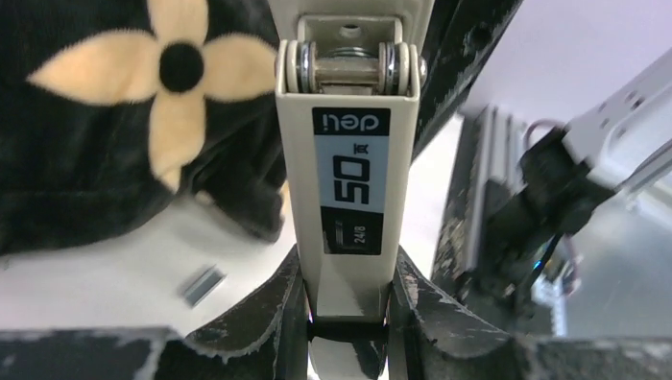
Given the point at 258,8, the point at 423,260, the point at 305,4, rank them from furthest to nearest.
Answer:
the point at 423,260
the point at 258,8
the point at 305,4

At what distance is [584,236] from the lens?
0.577 metres

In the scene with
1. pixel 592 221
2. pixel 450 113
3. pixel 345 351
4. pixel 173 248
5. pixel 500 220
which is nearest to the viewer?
pixel 345 351

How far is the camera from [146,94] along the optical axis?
0.272 m

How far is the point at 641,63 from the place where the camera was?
1.983ft

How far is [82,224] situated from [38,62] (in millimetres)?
102

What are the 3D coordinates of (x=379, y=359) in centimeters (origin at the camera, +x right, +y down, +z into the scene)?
(1.4, 5.5, 13.1)

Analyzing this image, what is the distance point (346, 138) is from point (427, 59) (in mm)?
89

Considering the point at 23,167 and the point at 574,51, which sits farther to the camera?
the point at 574,51

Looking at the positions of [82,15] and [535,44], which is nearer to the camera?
[82,15]

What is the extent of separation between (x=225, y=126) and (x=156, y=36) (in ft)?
0.231

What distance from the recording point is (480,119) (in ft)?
2.331

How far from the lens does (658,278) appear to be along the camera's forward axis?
58.0 centimetres

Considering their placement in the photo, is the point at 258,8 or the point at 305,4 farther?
the point at 258,8

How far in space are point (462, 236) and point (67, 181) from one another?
400mm

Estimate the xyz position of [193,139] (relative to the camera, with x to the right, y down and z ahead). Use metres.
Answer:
(-0.100, -0.035, 0.298)

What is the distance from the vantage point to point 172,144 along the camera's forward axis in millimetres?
293

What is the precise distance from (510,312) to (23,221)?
16.88 inches

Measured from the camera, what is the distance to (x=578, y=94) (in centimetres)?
66.4

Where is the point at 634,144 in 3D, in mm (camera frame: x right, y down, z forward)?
(272, -42, 363)

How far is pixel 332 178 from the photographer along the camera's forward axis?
0.290ft

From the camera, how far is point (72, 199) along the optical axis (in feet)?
0.889
